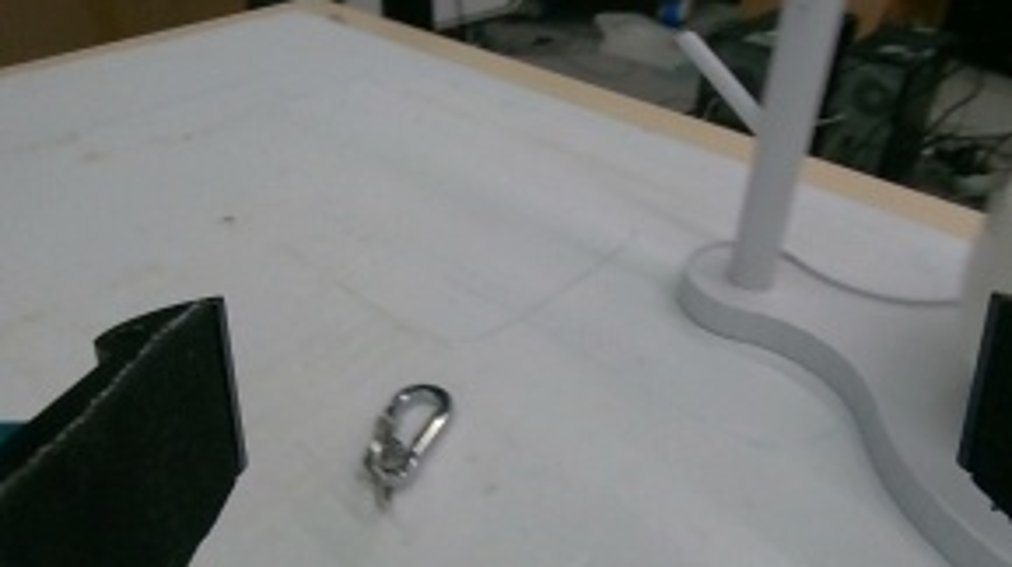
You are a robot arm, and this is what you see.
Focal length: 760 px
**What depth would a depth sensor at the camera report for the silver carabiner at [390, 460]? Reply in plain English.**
In camera coordinates, the silver carabiner at [390, 460] has a depth of 257mm.

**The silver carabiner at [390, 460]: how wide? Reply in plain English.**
A gripper closing on the silver carabiner at [390, 460] needs an opening of about 20mm.

